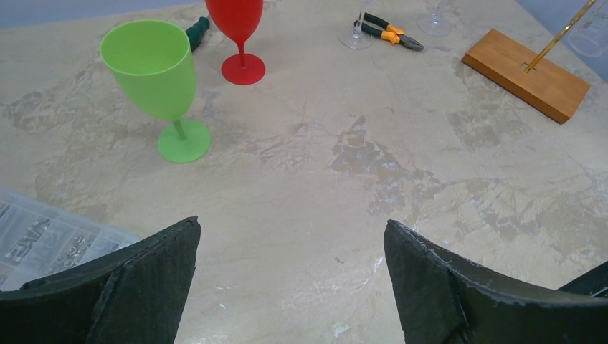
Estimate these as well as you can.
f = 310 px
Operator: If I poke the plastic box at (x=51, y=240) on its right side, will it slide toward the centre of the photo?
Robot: no
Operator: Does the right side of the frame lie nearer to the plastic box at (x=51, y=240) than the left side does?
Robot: no
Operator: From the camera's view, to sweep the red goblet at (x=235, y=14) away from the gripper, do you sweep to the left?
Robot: yes
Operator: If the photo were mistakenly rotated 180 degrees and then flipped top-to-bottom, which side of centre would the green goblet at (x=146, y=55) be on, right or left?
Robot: right
